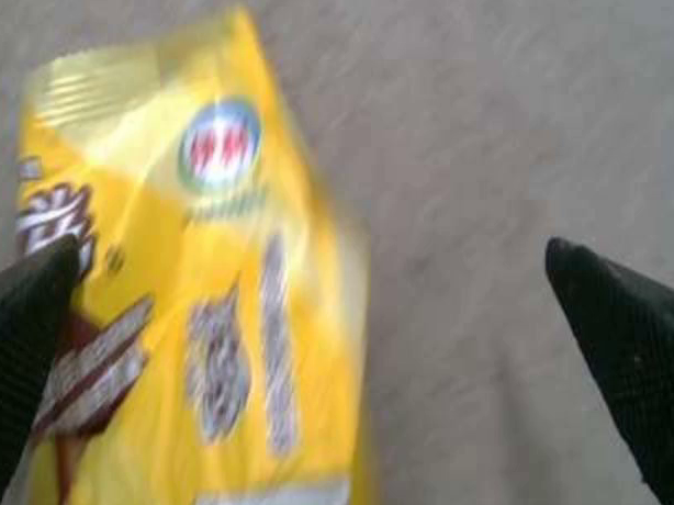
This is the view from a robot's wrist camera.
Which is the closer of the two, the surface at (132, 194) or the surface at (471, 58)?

The surface at (132, 194).

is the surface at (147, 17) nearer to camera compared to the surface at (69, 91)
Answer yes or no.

No.

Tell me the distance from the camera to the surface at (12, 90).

Approx. 13.4 cm.

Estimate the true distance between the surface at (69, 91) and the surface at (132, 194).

Approx. 3.0 cm.

